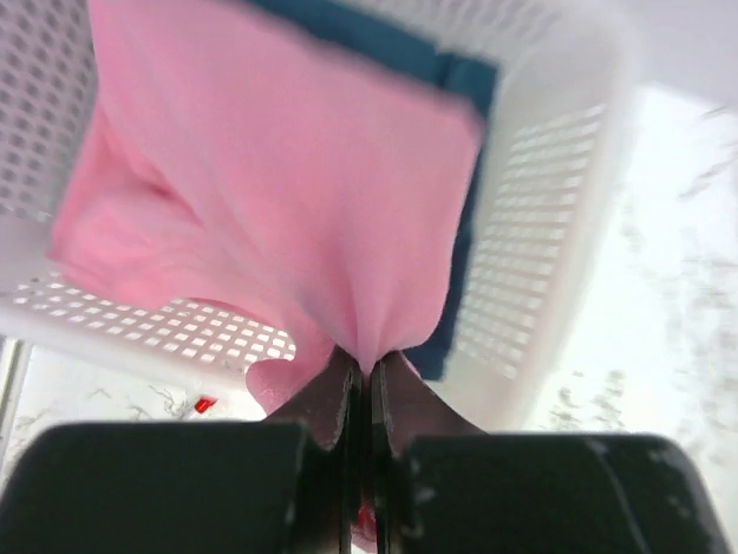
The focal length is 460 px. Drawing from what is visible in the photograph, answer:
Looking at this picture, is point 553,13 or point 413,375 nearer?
point 413,375

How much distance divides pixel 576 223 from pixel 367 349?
17.5cm

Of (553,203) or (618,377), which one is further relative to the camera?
(618,377)

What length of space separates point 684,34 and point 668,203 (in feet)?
0.380

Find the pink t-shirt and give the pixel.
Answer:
(283, 196)

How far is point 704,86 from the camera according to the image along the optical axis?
1.106ft

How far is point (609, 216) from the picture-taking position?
34.4cm

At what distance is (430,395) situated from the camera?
0.299ft

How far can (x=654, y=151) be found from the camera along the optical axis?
342mm

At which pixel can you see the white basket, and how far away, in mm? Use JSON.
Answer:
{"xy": [544, 173], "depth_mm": 277}

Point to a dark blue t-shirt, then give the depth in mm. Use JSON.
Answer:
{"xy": [468, 78], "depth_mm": 284}

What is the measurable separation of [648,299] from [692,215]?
0.235 ft

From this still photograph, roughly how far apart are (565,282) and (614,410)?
174 mm

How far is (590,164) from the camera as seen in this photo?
24.6cm

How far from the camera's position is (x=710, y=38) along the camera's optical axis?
292mm

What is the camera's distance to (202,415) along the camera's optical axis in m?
0.337

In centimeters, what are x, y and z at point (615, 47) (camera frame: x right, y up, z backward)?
(12.9, 12.0, -24.0)

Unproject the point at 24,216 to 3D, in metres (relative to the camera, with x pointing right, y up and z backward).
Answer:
(-0.212, 0.037, -0.283)

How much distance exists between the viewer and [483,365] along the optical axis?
28.1 cm

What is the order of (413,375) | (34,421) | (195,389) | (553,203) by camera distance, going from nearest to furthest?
1. (413,375)
2. (195,389)
3. (553,203)
4. (34,421)
